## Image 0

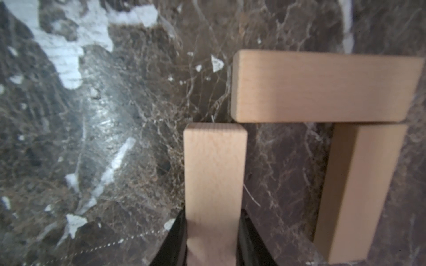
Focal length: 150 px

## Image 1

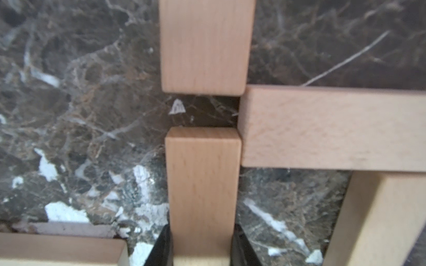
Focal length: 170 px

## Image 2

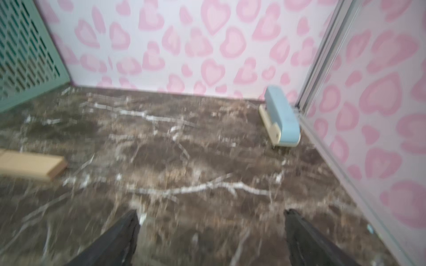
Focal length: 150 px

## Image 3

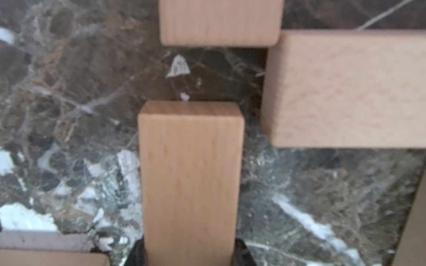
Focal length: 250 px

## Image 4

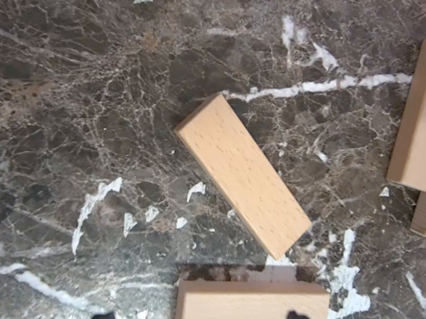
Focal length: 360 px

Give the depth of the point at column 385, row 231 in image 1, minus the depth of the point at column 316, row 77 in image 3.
2.4 cm
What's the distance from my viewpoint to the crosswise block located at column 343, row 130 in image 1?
~7.0 cm
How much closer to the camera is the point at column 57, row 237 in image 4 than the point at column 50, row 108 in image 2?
15.9 cm
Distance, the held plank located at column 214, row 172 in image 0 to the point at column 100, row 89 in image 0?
~6.7 cm
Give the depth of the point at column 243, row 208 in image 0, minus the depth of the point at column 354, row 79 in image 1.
2.1 cm
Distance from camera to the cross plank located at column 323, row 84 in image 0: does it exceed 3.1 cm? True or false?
True
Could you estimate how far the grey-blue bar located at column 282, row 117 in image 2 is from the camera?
~28.2 cm
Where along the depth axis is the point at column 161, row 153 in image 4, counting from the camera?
~19.5 cm
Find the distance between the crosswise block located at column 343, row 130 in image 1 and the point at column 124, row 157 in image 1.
~9.4 cm
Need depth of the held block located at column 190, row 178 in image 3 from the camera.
~7.1 cm
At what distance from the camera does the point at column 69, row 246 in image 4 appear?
~18.7 cm
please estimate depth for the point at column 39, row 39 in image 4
~16.9 cm
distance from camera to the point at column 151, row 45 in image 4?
~18.5 cm
